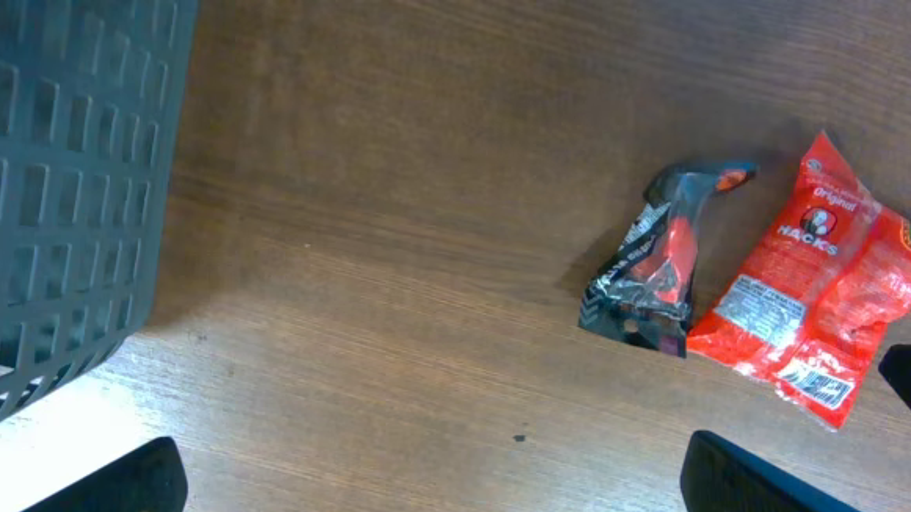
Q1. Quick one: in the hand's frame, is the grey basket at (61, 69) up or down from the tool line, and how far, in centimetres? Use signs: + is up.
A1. 5.9

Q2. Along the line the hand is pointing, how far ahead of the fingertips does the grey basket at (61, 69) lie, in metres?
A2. 0.173

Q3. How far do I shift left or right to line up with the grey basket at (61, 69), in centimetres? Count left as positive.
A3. 16.7

